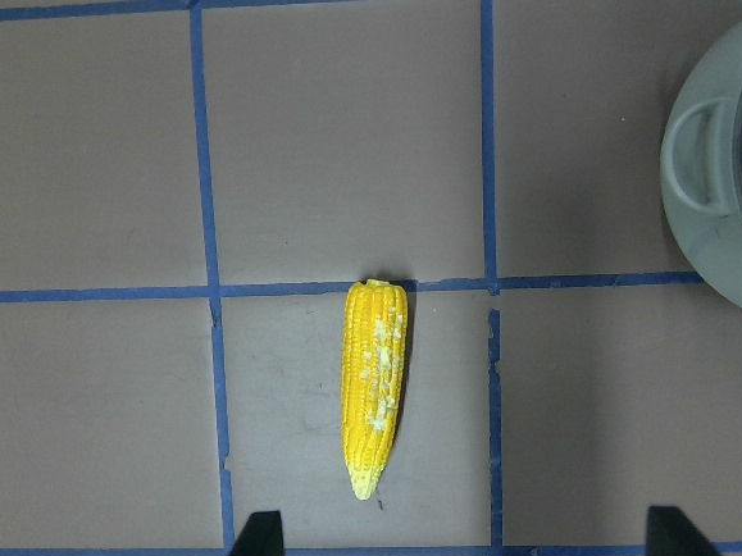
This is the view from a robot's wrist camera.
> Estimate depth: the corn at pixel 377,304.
46.2 centimetres
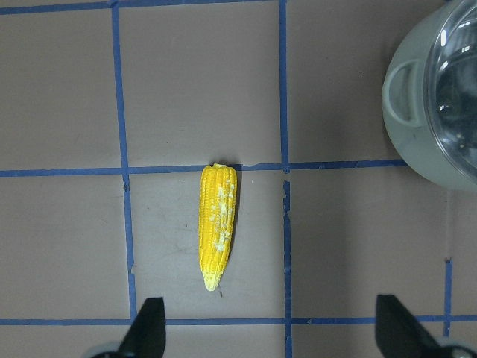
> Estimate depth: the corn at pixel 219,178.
46.6 centimetres
